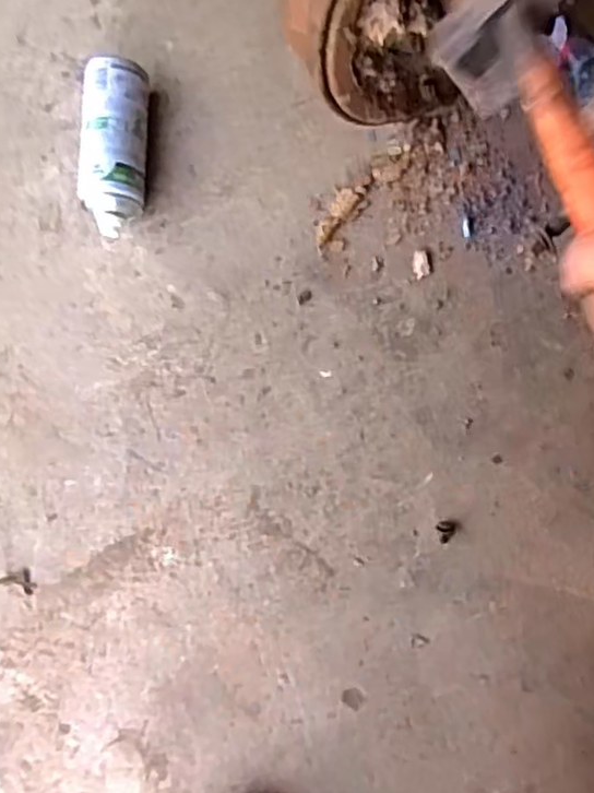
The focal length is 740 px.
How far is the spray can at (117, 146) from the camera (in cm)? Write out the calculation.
Endpoints: (116, 56), (109, 238)
Real size ~ 19.9 cm
Size in pixels = sqrt((116 - 109)**2 + (238 - 56)**2) = 182 px
Distance from the camera = focal length * real size / size in pixels = 740 * 19.9 / 182 = 80.9 cm
